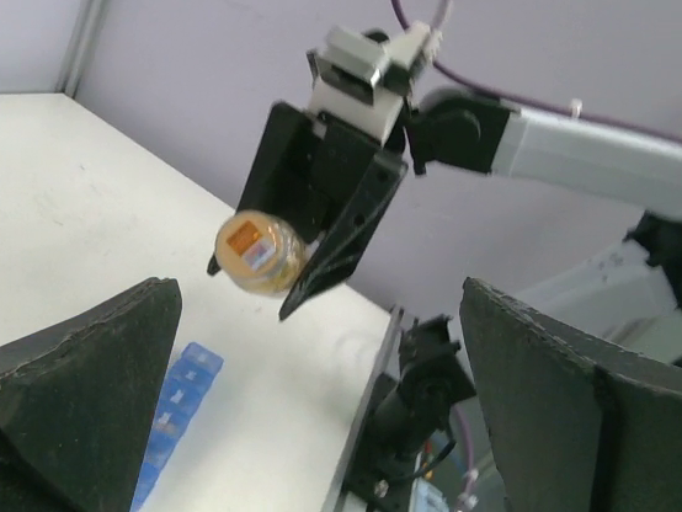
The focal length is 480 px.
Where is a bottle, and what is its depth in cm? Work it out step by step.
Pixel: (260, 251)
Opposite edges: (239, 286), (279, 219)
Apparent size = sqrt((279 - 239)^2 + (286 - 219)^2) = 78 px
True size: about 4.4 cm
Depth = focal length * true size / apparent size = 480 * 4.4 / 78 = 27.1 cm
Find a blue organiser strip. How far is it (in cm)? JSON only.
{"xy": [188, 379], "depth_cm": 44.3}
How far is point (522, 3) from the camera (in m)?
0.649
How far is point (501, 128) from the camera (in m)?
0.369
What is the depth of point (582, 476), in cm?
7.8
